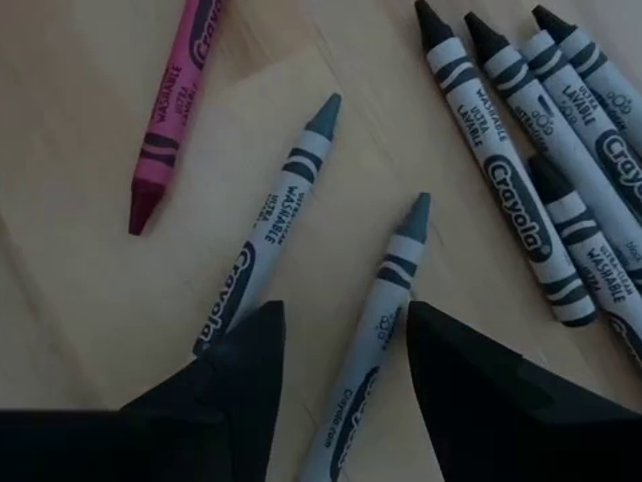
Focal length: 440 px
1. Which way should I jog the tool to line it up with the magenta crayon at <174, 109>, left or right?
Left.
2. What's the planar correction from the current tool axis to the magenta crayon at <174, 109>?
Left by 4.2 cm, up by 4.9 cm.
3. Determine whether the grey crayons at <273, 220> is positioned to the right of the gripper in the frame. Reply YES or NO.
NO.
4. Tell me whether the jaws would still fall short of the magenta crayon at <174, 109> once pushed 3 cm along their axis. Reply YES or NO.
NO.
